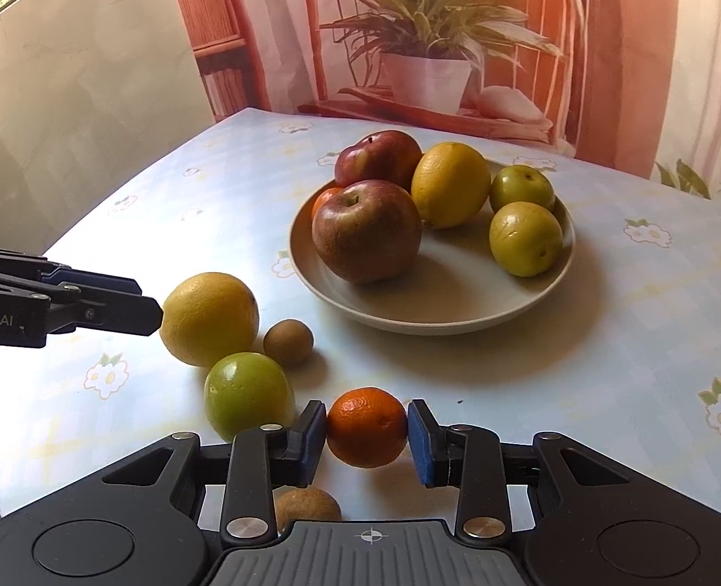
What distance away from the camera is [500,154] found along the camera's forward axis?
1.258 ft

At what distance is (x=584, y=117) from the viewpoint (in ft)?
1.384

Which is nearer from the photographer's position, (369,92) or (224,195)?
(224,195)

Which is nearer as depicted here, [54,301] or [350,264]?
[54,301]

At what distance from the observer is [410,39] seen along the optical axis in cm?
47.8

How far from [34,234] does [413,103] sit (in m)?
1.141

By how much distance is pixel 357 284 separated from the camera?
0.869ft

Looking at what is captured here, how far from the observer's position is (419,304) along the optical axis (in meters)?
0.246

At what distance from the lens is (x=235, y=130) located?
21.51 inches

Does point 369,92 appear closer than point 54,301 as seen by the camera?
No

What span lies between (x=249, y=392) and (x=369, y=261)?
0.102 m

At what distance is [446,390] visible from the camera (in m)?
0.205

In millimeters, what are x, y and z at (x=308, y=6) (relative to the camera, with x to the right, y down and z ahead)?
(-83, -450, 512)

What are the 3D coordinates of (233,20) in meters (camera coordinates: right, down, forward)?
(-0.233, -0.501, 0.588)

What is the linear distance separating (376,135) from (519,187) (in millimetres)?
115

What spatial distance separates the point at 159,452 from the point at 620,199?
0.385m

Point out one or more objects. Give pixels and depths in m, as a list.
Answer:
- tangerine (367, 426): 0.133 m
- green fruit (246, 394): 0.174 m

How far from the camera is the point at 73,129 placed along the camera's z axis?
810mm
